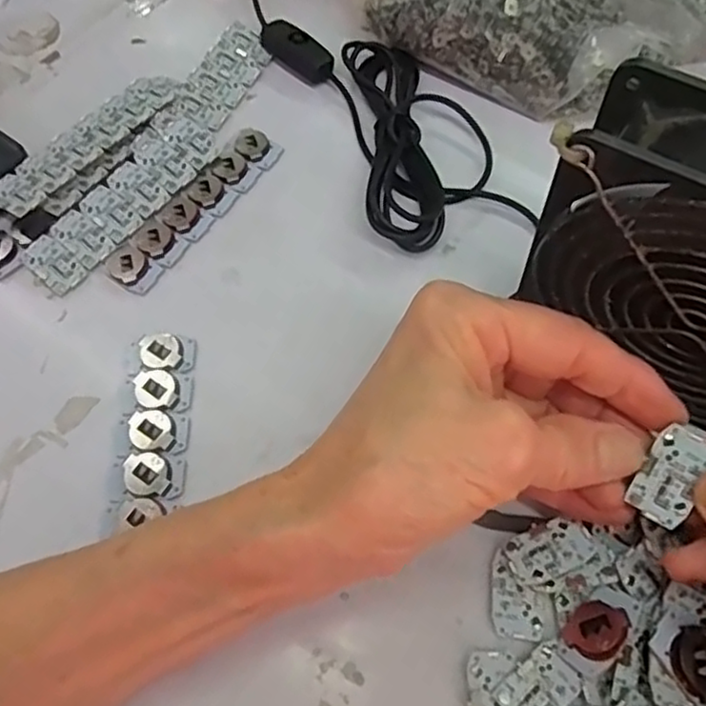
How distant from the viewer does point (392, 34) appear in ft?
1.181

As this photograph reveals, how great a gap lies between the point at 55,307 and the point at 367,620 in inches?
7.61

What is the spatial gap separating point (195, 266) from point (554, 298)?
0.164m

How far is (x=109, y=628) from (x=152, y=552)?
0.087 ft

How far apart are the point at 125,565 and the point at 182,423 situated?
89mm

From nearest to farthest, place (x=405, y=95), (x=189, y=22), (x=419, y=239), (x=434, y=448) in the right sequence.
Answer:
(x=434, y=448)
(x=419, y=239)
(x=405, y=95)
(x=189, y=22)

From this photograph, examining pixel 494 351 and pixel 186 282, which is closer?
pixel 494 351

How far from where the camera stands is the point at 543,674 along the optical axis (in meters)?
0.235

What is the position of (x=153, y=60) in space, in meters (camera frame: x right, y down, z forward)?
(-0.116, -0.171, 0.390)

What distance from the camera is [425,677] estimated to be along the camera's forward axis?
0.790 ft

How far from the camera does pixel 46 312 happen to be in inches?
12.26

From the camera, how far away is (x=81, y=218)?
32.4cm

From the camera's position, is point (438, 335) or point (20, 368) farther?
point (20, 368)

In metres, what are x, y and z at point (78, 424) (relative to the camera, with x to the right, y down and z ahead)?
(-0.115, 0.030, 0.289)

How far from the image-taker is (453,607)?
9.85 inches

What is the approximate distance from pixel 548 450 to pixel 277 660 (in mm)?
123

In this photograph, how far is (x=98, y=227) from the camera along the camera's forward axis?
0.324m

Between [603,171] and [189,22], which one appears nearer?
[603,171]

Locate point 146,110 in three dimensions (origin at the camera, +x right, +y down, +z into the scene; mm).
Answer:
(-107, -126, 348)

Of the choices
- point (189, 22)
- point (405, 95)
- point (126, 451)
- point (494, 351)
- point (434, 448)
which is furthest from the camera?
point (189, 22)

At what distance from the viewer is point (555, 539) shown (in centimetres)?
24.6

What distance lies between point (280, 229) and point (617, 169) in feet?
0.560

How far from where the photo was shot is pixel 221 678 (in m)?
0.243
